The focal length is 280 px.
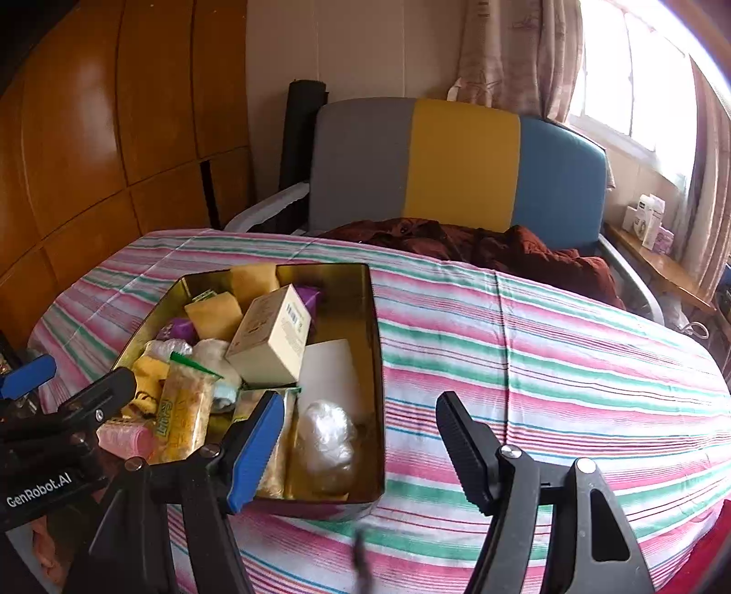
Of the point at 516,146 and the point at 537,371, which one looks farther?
the point at 516,146

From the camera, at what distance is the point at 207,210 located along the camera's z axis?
3.567ft

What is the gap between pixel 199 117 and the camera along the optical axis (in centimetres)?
83.2

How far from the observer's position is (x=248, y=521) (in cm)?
16.0

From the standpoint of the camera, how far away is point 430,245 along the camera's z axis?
0.664 meters

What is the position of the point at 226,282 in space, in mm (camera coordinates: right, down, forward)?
(-184, -51, 357)

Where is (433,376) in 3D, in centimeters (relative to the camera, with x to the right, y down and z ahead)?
(7.6, 5.9, 27.7)

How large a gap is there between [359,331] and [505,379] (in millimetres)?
177

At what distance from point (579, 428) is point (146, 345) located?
495 mm

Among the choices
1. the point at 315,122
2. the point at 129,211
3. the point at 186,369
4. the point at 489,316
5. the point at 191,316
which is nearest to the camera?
the point at 186,369

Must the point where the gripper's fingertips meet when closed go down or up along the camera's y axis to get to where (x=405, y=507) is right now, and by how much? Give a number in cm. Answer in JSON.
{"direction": "down", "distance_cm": 10.6}

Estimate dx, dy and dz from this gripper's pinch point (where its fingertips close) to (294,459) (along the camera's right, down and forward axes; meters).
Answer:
(-0.052, 0.075, 0.069)

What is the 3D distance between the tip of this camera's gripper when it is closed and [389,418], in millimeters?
128

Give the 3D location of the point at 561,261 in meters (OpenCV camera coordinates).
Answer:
(0.450, -0.128, 0.496)

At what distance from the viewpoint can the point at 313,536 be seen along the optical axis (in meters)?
0.156

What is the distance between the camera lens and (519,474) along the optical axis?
0.200ft

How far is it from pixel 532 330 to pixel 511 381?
0.110m

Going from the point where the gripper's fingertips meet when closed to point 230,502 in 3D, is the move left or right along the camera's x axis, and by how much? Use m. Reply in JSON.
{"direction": "left", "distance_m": 0.036}

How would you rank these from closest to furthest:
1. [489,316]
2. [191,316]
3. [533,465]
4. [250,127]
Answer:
[533,465], [191,316], [489,316], [250,127]

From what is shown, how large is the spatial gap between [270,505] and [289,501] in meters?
0.019

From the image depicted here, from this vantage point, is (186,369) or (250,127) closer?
(186,369)

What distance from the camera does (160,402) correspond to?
19.0 cm

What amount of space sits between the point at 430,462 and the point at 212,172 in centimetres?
134.2

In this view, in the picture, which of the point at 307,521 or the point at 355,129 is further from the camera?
the point at 355,129

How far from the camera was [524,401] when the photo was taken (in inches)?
9.72

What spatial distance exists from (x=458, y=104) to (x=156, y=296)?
3.426ft

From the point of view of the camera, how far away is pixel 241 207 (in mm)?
1291
